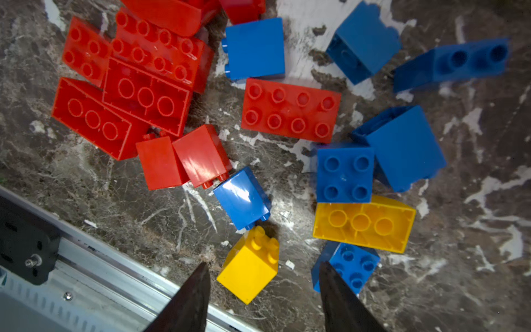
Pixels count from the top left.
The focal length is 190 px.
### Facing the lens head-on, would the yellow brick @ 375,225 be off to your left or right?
Left

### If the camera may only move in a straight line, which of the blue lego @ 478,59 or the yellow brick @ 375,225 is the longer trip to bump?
The yellow brick

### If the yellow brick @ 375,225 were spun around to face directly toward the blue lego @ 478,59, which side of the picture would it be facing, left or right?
Right

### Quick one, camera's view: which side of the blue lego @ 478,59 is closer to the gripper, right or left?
Left

